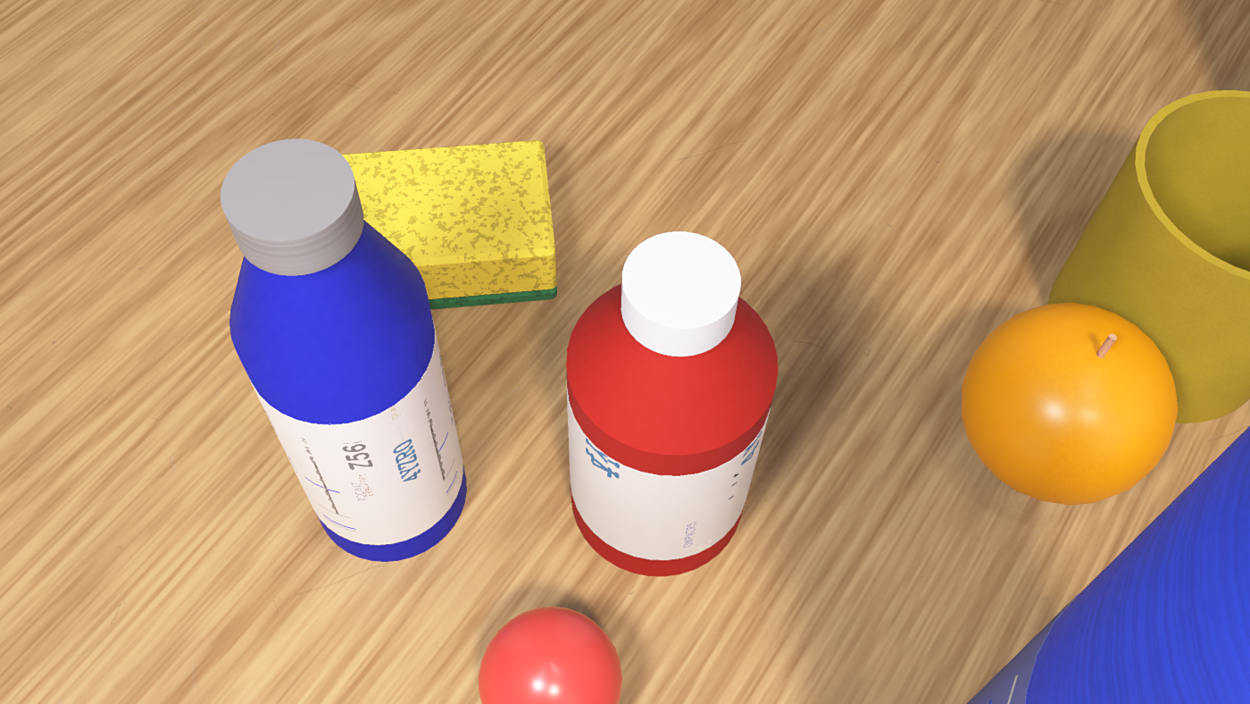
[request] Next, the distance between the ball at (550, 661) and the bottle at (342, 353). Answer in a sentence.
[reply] Measured in 3D, the distance from the ball at (550, 661) to the bottle at (342, 353) is 108 mm.
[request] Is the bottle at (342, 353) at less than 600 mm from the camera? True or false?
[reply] true
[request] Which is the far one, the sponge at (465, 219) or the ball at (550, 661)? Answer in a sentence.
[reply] Of the pair the sponge at (465, 219) and the ball at (550, 661), the one farther out is the sponge.
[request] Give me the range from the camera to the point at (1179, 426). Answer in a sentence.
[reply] The camera is separated from the point at (1179, 426) by 423 mm.
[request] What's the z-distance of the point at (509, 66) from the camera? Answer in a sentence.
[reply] From the look of it, the point at (509, 66) is 510 mm from the camera.
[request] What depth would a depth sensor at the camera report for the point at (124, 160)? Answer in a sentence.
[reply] The distance between the lens and the point at (124, 160) is 477 mm.
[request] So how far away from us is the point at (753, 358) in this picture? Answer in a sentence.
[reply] The point at (753, 358) lies at roughly 314 mm from the camera.
